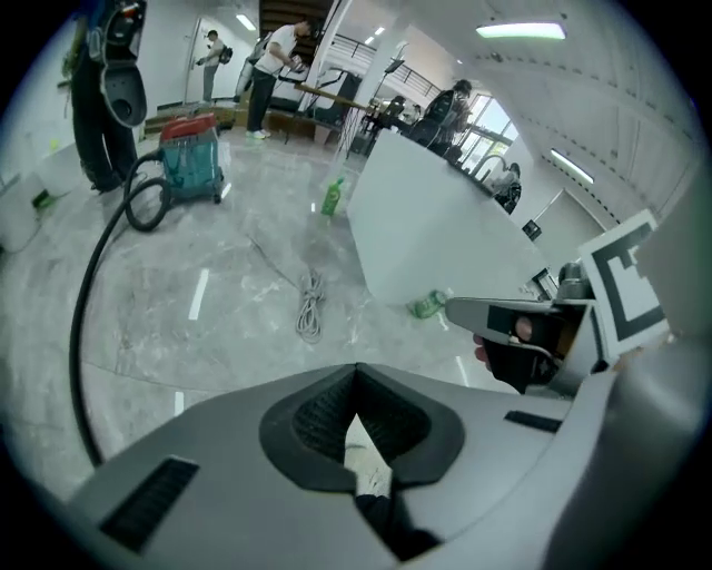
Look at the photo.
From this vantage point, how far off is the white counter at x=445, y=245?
roughly 531 millimetres

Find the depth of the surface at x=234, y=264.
roughly 602 millimetres

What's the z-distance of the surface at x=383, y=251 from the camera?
roughly 714 millimetres

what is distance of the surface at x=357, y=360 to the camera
roughly 581 millimetres

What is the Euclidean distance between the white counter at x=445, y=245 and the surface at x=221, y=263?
roughly 854 millimetres

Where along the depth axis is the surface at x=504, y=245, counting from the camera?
roughly 560 millimetres

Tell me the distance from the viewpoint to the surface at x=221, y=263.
roughly 582 millimetres

